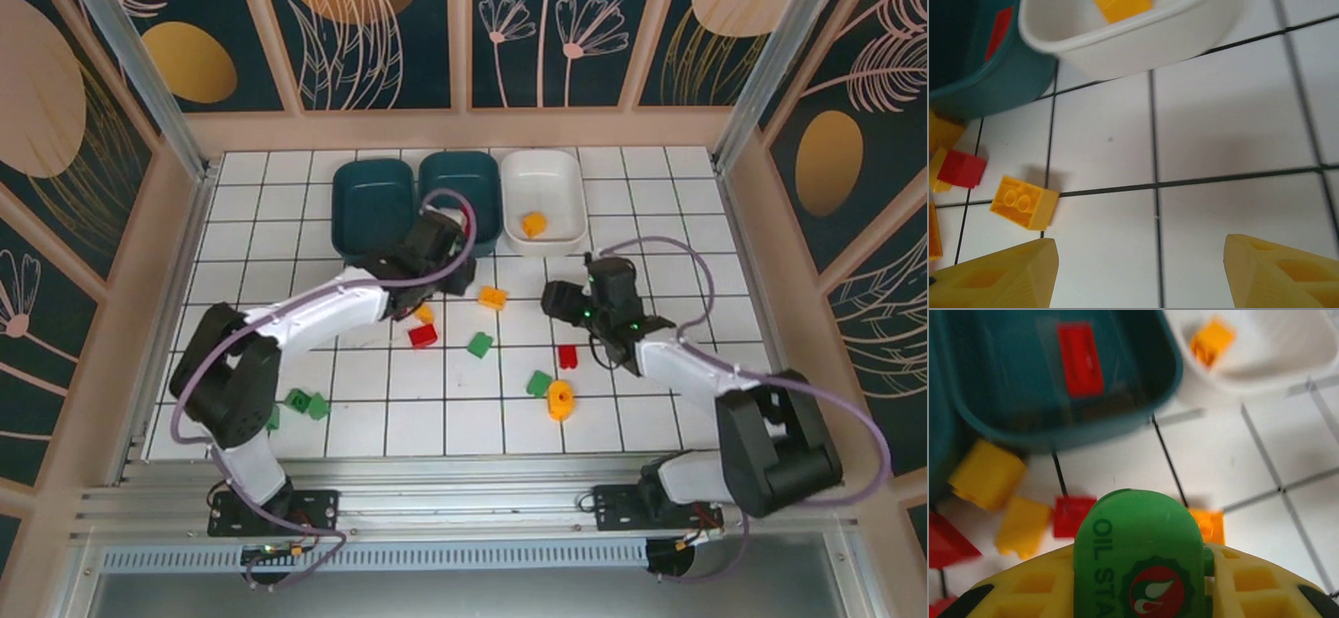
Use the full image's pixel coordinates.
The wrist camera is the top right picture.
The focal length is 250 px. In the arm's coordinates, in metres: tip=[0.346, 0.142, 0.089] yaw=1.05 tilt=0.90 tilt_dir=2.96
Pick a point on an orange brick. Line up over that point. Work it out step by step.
Orange brick: at (1026, 202)
Where the gripper would land: (1186, 251)
Offset right in the picture ≈ -0.119 m
Offset up in the picture ≈ 0.038 m
Picture right, in the arm's axes = (cos(yaw), sin(yaw)) = (cos(1.05), sin(1.05)) = (0.498, 0.867)
Picture up, in the arm's axes = (-sin(yaw), cos(yaw)) = (-0.867, 0.498)
Move = offset right × picture right + offset up × picture up = -0.119 × (0.498, 0.867) + 0.038 × (-0.867, 0.498) = (-0.092, -0.084) m
New position = tip + move = (0.346, 0.142) + (-0.092, -0.084) = (0.254, 0.058) m
Length of the move = √((-0.092)² + (-0.084)²) = 0.125 m
Lined up already (within 0.02 m)? 0.125 ≥ 0.02, so no
